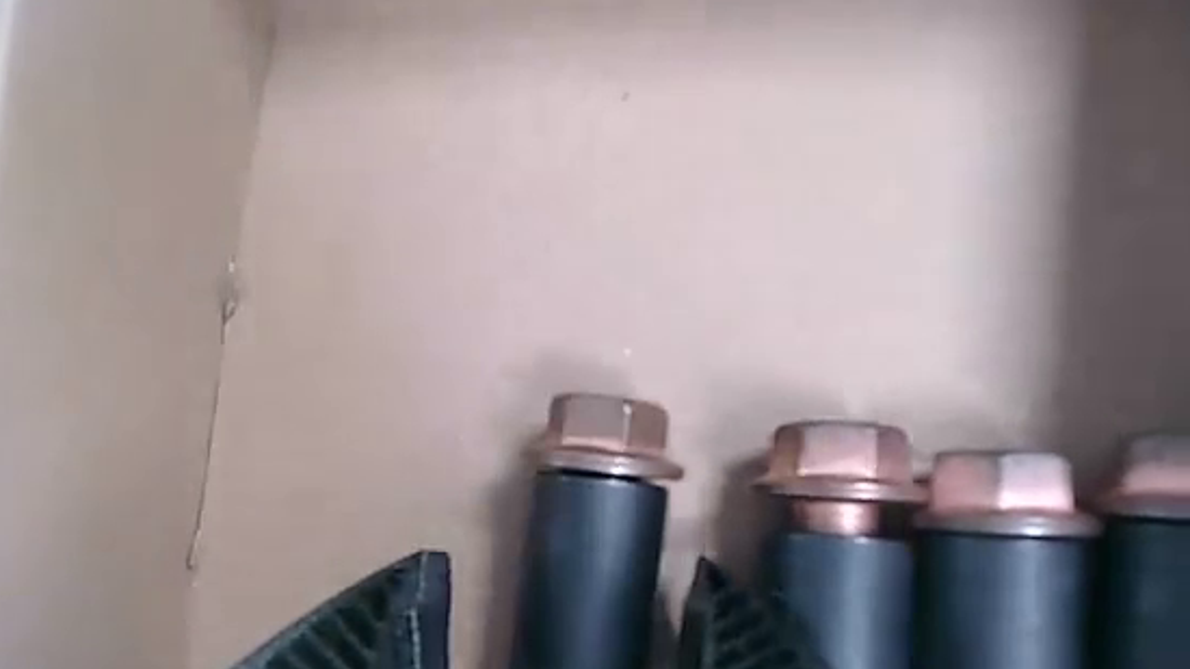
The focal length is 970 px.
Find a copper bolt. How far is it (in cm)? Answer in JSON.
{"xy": [840, 468], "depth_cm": 13.2}
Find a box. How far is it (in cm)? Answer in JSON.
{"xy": [312, 208], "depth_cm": 18.0}
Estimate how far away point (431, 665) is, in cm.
13.5
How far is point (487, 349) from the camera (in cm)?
16.9
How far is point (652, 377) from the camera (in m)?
0.161
